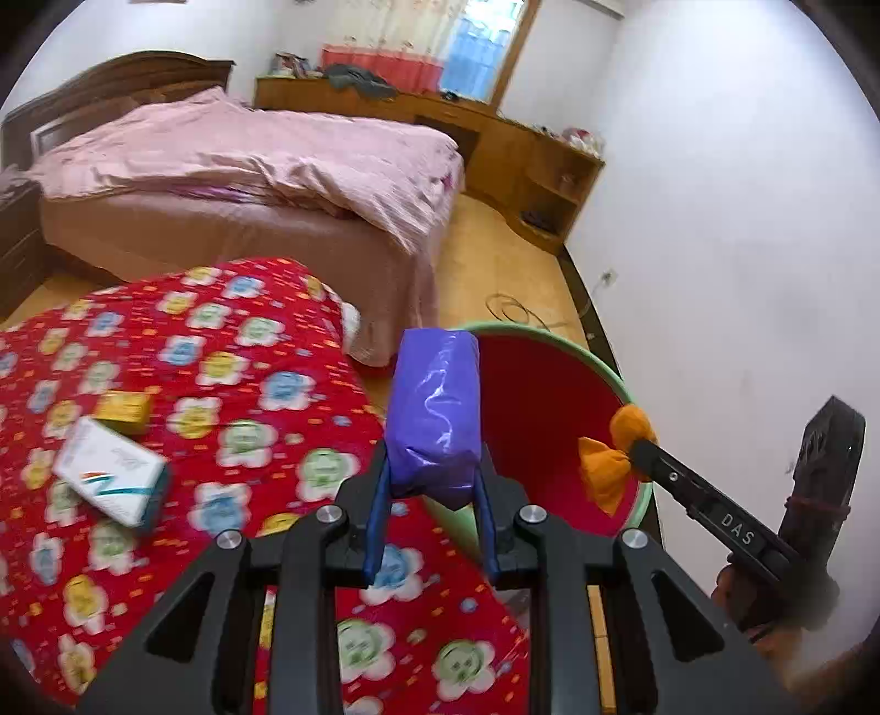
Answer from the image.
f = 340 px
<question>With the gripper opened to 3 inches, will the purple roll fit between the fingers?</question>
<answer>yes</answer>
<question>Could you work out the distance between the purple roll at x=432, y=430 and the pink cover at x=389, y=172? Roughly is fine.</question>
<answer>My estimate is 31 inches.</answer>
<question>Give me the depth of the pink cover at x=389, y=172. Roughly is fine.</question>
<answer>28 inches from the camera.</answer>
